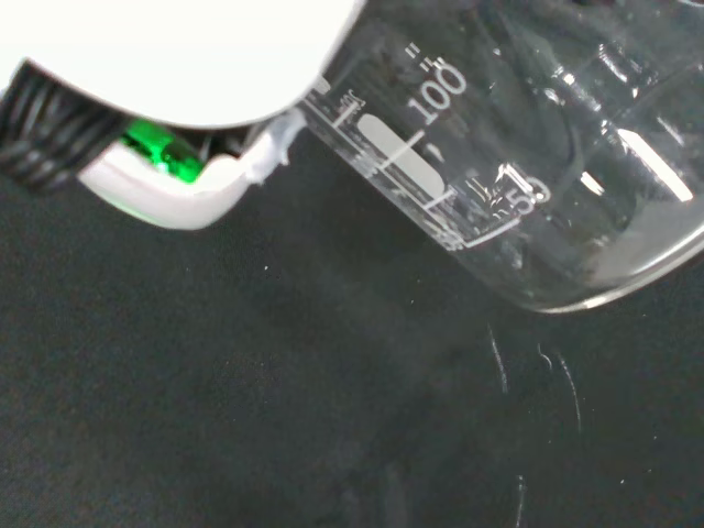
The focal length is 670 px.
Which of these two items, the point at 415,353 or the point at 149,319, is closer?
the point at 149,319

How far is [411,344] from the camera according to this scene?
255mm

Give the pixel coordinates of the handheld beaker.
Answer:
[517, 165]

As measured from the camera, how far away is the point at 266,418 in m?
0.238

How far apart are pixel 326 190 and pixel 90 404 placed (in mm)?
107

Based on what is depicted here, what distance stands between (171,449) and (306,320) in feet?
0.207

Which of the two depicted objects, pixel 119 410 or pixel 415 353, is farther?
pixel 415 353

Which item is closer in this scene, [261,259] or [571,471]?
[261,259]

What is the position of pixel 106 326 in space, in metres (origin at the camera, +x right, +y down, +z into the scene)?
(-0.082, 0.020, 0.222)

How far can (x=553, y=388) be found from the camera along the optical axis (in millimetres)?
274

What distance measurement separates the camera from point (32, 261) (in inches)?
8.46

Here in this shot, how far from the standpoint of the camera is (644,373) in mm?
287

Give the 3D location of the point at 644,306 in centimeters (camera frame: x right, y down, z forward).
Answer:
(12.2, 1.7, 28.6)

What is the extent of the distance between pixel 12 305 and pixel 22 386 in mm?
26

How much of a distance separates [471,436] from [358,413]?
4.8cm

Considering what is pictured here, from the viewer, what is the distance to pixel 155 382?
0.227 metres

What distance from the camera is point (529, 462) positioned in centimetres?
27.1

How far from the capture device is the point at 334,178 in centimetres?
24.4
